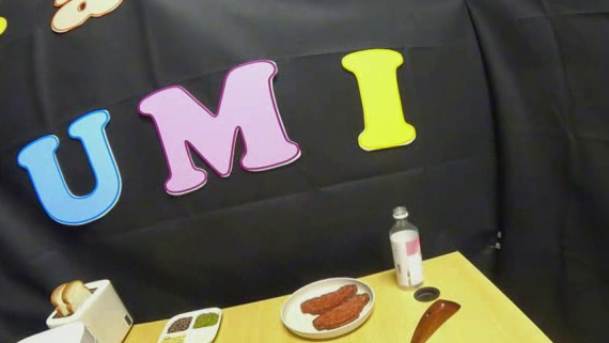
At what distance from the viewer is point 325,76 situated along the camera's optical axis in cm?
85.0

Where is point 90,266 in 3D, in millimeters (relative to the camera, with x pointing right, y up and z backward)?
(-619, -272, -808)

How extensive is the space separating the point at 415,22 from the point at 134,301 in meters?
1.212

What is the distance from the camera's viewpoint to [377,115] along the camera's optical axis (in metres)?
0.875

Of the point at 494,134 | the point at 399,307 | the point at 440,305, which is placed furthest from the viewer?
the point at 494,134

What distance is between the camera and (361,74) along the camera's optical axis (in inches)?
33.90

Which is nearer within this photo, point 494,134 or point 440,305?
point 440,305

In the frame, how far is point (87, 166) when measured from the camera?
78.1 cm

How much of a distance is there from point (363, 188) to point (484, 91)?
20.02 inches

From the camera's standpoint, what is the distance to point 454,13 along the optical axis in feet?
2.909

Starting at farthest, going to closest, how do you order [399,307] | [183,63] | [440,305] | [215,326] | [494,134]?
[494,134], [183,63], [215,326], [399,307], [440,305]

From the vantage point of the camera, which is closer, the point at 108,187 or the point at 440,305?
the point at 440,305

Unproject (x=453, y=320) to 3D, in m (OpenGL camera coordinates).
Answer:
(0.269, -0.288, -0.514)

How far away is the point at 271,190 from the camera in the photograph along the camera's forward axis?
2.830 feet

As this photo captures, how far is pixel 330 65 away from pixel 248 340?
0.759 metres

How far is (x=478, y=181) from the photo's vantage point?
918 mm

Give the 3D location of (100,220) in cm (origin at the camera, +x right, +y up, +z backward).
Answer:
(-55.3, -12.2, -80.7)

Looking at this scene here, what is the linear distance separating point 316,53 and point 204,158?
0.413 metres

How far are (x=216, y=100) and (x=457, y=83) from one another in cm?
65.7

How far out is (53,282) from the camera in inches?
29.24

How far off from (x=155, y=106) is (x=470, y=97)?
33.52 inches

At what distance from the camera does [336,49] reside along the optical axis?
848 millimetres

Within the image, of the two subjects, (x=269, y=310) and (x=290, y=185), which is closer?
(x=269, y=310)
